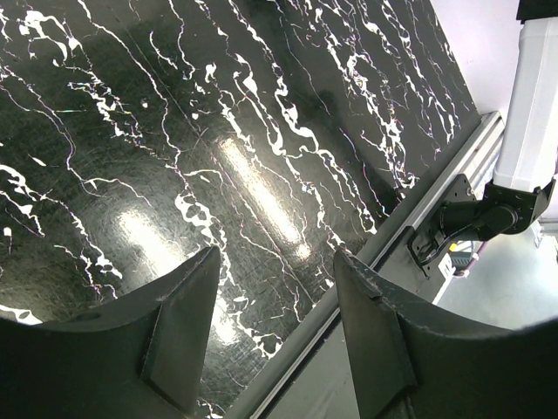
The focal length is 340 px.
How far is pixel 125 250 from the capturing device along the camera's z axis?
303 millimetres

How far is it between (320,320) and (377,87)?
1.122 ft

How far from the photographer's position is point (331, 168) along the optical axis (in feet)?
1.446

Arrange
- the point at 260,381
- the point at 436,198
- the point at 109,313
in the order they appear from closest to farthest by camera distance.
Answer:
the point at 109,313
the point at 260,381
the point at 436,198

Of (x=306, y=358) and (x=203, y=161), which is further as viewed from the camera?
(x=306, y=358)

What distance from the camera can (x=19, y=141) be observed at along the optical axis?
267 millimetres

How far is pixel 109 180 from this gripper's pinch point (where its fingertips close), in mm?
218

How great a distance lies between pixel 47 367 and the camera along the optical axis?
0.148ft

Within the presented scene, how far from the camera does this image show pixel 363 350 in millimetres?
100

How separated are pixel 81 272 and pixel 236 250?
5.68 inches

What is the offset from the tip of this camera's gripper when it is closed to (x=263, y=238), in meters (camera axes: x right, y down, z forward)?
(-0.017, 0.010, 0.231)

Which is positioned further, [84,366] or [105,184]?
[105,184]

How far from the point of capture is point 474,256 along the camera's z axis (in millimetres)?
591

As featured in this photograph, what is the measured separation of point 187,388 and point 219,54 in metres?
0.348

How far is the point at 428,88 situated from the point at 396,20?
12.1 centimetres

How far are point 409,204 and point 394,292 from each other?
1.522ft

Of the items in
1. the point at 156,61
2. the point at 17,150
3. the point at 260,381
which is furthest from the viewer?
the point at 260,381

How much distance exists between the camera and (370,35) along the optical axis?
499mm

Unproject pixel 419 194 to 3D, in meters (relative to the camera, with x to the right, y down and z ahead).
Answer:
(0.222, -0.030, 0.540)

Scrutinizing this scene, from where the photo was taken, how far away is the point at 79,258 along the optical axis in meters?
0.283

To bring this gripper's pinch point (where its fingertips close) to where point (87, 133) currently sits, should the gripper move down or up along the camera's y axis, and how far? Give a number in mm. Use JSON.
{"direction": "up", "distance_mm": 88}

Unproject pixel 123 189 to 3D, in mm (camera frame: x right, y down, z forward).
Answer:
(-142, -21, 306)

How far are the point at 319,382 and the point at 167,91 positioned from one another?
1.206ft

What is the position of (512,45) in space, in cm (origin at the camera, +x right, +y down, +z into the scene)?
(42.1, -30.3, 61.1)

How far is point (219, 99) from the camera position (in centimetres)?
36.2

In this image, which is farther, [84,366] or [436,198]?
[436,198]

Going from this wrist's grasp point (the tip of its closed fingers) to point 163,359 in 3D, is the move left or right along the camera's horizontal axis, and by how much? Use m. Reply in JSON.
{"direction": "left", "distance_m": 0.025}
